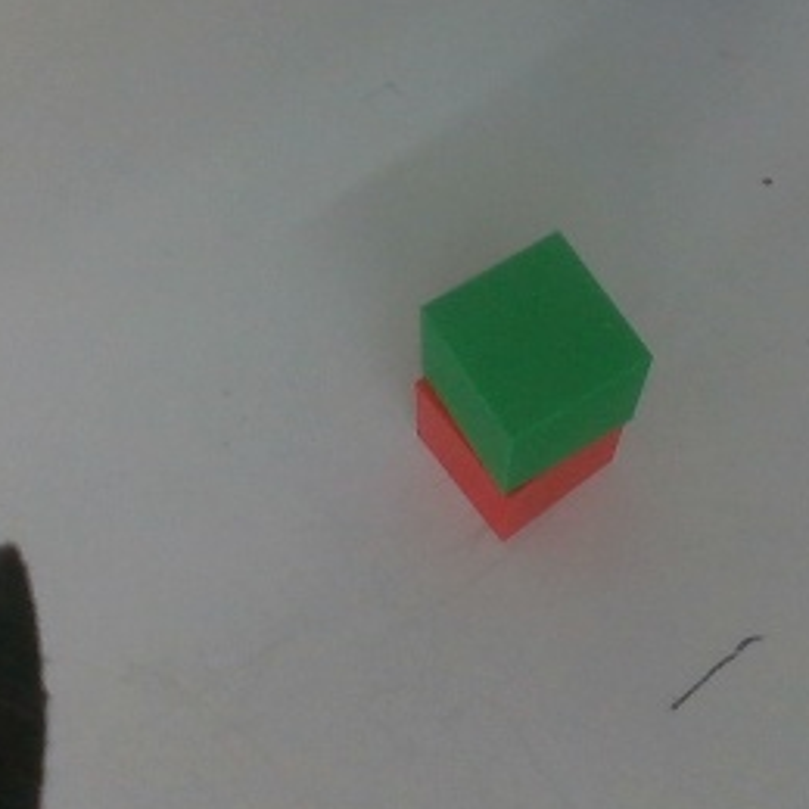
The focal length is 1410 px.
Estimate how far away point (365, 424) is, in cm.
50.8
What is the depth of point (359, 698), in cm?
45.8
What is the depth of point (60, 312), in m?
0.535
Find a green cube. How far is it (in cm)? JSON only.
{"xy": [533, 353], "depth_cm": 39.7}
